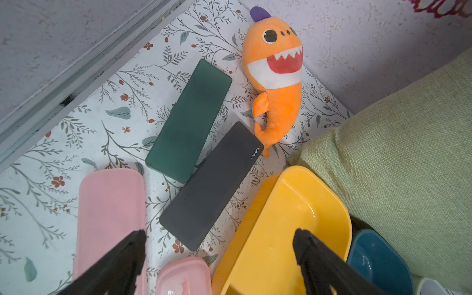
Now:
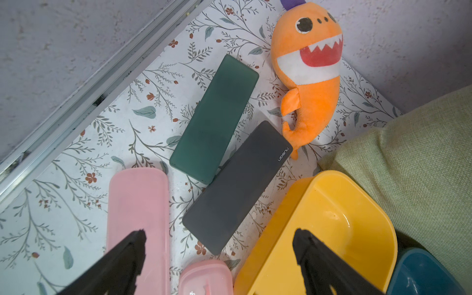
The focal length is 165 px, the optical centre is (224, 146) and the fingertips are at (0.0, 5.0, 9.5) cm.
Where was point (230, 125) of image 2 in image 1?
[206, 126]
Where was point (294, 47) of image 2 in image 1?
[262, 55]
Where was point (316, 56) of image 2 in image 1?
[281, 64]
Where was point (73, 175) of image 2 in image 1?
[37, 179]
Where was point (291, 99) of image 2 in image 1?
[262, 102]
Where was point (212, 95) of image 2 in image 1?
[188, 97]
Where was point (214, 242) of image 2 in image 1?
[193, 239]
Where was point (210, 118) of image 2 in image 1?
[186, 119]
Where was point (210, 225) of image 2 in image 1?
[187, 223]
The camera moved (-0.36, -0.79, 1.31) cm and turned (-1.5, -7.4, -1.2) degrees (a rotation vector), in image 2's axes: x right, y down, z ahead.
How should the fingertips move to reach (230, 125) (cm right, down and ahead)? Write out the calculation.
Match in image 1: (206, 126)
Lens distortion: small
With the camera's turn undone = (206, 126) rotated by (1.5, 7.4, 1.2) degrees = (228, 122)
Shift in y = 122 - 125 = -3 px, too small to triangulate
Depth by eye ≈ 25.6 cm
Right of the camera ≈ 1.0 cm
Down from the camera ≈ -3.0 cm
From the fingertips = (right, down, depth) - fingertips = (1.0, -3.0, 25.6) - (0.0, 5.0, 9.5) = (1.0, -8.0, 16.1) cm
If I closed now, would that point be between the fingertips? no
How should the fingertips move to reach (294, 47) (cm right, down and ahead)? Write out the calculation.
Match in image 1: (262, 55)
Lens distortion: small
With the camera's turn undone = (262, 55) rotated by (1.5, 7.4, 1.2) degrees = (288, 47)
Shift in x = 288 - 294 = -6 px, too small to triangulate
Depth by eye ≈ 23.9 cm
Right of the camera ≈ 10.2 cm
Down from the camera ≈ -13.5 cm
From the fingertips = (right, down, depth) - fingertips = (10.2, -13.5, 23.9) - (0.0, 5.0, 9.5) = (10.2, -18.5, 14.4) cm
If I closed now, would that point be between the fingertips? no
